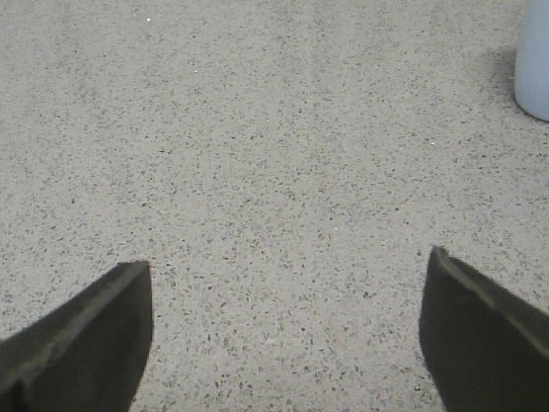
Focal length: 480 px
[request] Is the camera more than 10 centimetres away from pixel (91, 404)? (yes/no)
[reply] No.
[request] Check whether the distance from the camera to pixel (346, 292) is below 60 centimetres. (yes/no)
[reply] Yes.
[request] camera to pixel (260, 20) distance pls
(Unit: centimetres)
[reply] Depth: 44.7 centimetres.
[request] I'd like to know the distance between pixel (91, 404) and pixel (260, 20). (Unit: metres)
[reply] roughly 0.419 metres
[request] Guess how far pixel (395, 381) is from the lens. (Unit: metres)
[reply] 0.236 metres or so.
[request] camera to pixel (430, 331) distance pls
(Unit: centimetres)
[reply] 10.8 centimetres, roughly.
